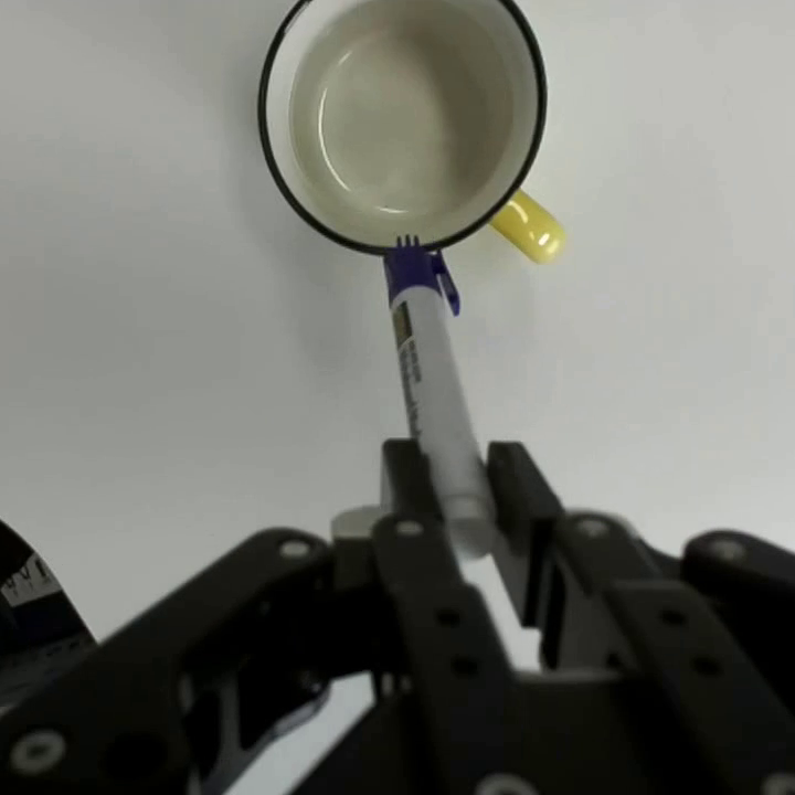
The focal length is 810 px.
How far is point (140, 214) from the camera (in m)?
0.371
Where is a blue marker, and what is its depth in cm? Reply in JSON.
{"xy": [414, 266], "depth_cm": 23.0}
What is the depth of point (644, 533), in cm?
38.9
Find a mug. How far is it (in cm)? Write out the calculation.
Position in the image: (400, 78)
Edge pixels: (260, 130), (541, 130)
Size in the image = 541 − 260 = 281 px
True size ≈ 10.9 cm
Distance from the camera = focal length × true size ÷ size in the image = 810 × 10.9 ÷ 281 = 31.4 cm
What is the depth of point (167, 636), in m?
0.101
